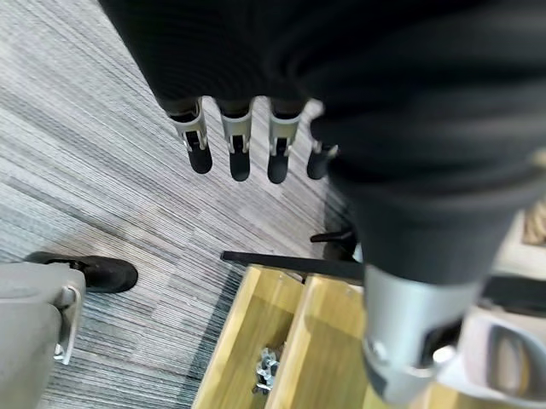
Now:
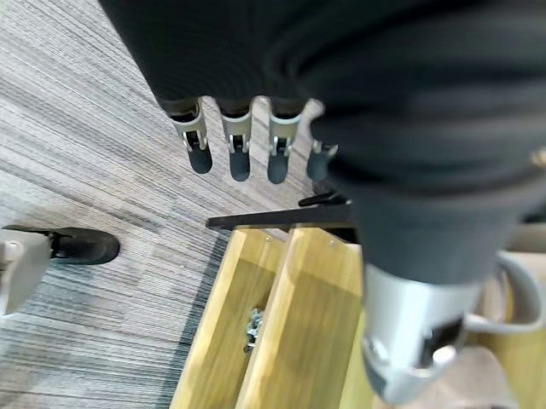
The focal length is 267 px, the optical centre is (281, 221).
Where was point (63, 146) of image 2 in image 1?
[94, 178]
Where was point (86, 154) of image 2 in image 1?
[115, 186]
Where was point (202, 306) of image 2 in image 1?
[212, 339]
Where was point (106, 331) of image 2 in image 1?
[117, 360]
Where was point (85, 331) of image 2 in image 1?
[98, 360]
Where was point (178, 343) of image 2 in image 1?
[186, 377]
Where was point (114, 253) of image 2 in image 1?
[132, 282]
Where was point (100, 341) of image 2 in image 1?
[111, 370]
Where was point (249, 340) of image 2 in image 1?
[258, 380]
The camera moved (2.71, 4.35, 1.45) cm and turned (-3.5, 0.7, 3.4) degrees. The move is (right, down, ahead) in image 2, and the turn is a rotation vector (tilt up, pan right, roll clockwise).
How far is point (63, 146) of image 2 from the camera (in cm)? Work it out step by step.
In image 1: (94, 178)
Lens distortion: small
Without the rotation = (94, 178) rotated by (3.5, -0.7, -3.4) degrees = (84, 172)
Disparity in y = 172 − 146 = 26 px
Pixels from centre = 172 − 221 = -49 px
Depth = (focal length × move down − pixels from centre × move ahead) ÷ disparity = (267 × 4.35 − (-49) × 1.45) ÷ 26 = (1161.45 − (-71.05)) ÷ 26 = 1232.5 ÷ 26 = 47.4 cm
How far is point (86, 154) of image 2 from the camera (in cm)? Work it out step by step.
In image 1: (115, 186)
Lens distortion: small
Without the rotation = (115, 186) rotated by (3.5, -0.7, -3.4) degrees = (107, 179)
Disparity in y = 179 − 154 = 25 px
Pixels from centre = 179 − 221 = -42 px
Depth = (focal length × move down − pixels from centre × move ahead) ÷ disparity = (267 × 4.35 − (-42) × 1.45) ÷ 25 = (1161.45 − (-60.9)) ÷ 25 = 1222.35 ÷ 25 = 48.9 cm
